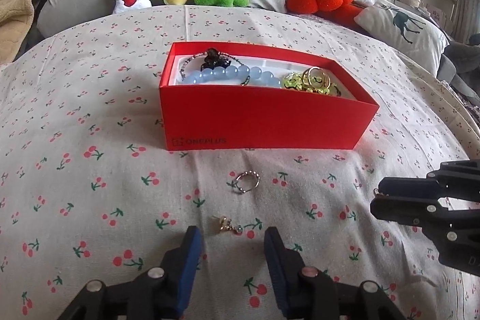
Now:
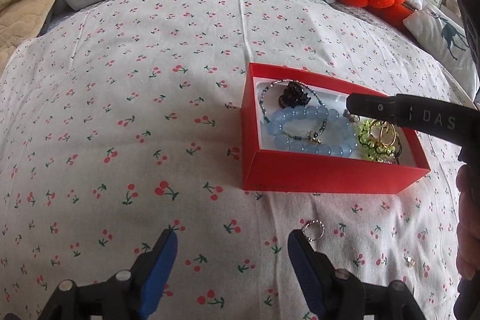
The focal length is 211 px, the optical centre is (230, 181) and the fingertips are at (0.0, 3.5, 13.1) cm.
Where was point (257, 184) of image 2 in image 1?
[178, 138]
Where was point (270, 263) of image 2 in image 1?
[193, 218]
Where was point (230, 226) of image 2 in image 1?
[148, 178]
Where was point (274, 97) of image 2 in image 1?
[197, 67]
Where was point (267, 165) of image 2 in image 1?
[176, 108]
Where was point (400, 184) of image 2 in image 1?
[351, 133]
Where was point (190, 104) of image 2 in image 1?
[128, 92]
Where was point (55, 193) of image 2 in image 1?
[8, 174]
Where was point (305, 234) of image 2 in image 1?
[238, 186]
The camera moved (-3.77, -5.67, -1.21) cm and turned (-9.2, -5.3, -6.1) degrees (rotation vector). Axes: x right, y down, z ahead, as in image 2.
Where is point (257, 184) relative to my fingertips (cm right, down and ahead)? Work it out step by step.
Same point in image 1: (178, 138)
Lens distortion: small
Without the rotation = (178, 138) rotated by (9.2, 5.3, 6.1) degrees = (203, 98)
Parallax in y = 98 − 184 = -86 px
Pixels from centre = 98 − 181 = -83 px
Depth = (focal length × move down − pixels from centre × move ahead) / parallax = (211 × (-5.67) − (-83) × (-1.21)) / (-86) = (-1196.37 − 100.43) / (-86) = -1296.8 / (-86) = 15.1 cm
Right of the camera = (x − centre x) × depth / focal length = (257 − 230) × 15.1 / 211 = 1.9 cm
Down from the camera = (y − centre y) × depth / focal length = (184 − 181) × 15.1 / 211 = 0.2 cm
Offset = (right, down, depth) − fingertips = (1.9, 0.2, 15.1) − (0.0, 3.5, 13.1) = (1.9, -3.3, 2.0) cm
Between the fingers? no
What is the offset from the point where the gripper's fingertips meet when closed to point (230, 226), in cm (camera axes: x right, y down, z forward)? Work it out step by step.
Same point in image 1: (148, 178)
Lens distortion: small
Without the rotation = (148, 178) rotated by (9.2, 5.3, 6.1) degrees = (171, 137)
Parallax in y = 137 − 226 = -89 px
Pixels from centre = 137 − 181 = -44 px
Depth = (focal length × move down − pixels from centre × move ahead) / parallax = (211 × (-5.67) − (-44) × (-1.21)) / (-89) = (-1196.37 − 53.24) / (-89) = -1249.61 / (-89) = 14.0 cm
Right of the camera = (x − centre x) × depth / focal length = (230 − 230) × 14.0 / 211 = 0.0 cm
Down from the camera = (y − centre y) × depth / focal length = (226 − 181) × 14.0 / 211 = 3.0 cm
Offset = (right, down, depth) − fingertips = (0.0, 3.0, 14.0) − (0.0, 3.5, 13.1) = (0.0, -0.5, 0.9) cm
Between the fingers? maybe
